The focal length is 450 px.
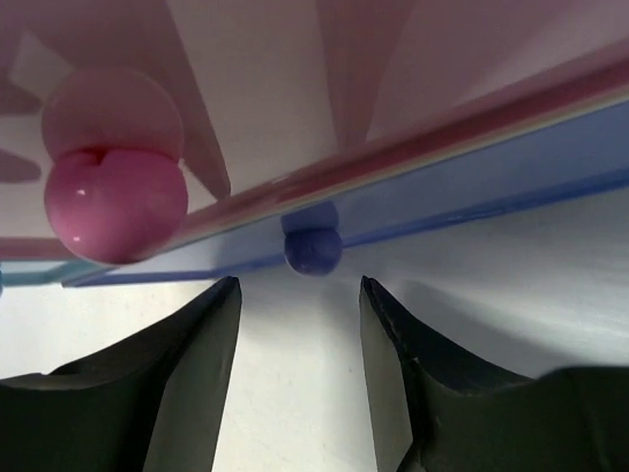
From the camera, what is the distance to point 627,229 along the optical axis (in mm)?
120

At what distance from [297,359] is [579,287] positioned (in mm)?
122

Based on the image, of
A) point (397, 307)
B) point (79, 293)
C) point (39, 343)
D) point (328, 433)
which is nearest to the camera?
point (397, 307)

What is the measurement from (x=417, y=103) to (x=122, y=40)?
0.139 ft

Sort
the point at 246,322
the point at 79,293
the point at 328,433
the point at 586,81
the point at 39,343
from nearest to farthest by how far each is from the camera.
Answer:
the point at 586,81 < the point at 328,433 < the point at 246,322 < the point at 79,293 < the point at 39,343

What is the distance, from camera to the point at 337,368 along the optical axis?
7.44 inches

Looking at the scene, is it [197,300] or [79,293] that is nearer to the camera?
[197,300]

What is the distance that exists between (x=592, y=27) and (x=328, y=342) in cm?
15.7

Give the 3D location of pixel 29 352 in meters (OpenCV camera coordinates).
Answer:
(-0.314, 0.128, 0.495)

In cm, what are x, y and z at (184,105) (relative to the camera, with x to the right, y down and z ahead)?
(-1.8, -1.8, 6.3)

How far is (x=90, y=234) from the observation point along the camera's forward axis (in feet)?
0.20

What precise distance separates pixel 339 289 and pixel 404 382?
112 mm

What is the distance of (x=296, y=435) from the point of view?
0.20m

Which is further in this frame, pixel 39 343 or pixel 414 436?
pixel 39 343

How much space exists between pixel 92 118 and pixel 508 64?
0.06m

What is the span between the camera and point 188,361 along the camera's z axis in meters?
0.09

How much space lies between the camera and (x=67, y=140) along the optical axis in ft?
0.22

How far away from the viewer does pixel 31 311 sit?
0.49 m

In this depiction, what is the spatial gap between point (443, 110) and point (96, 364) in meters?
0.07

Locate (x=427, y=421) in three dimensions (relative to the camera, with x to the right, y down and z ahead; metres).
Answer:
(0.016, 0.027, 0.064)

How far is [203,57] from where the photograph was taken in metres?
0.05

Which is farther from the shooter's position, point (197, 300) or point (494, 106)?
point (197, 300)

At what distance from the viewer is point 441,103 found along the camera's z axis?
0.07 metres
